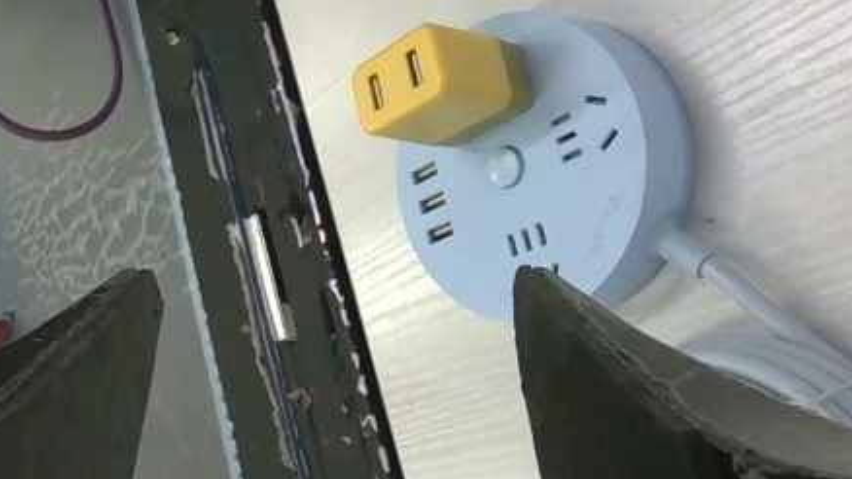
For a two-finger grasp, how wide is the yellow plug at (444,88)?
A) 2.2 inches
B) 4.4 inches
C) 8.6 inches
A) 2.2 inches
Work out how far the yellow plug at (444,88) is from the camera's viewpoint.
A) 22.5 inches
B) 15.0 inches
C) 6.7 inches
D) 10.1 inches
D) 10.1 inches
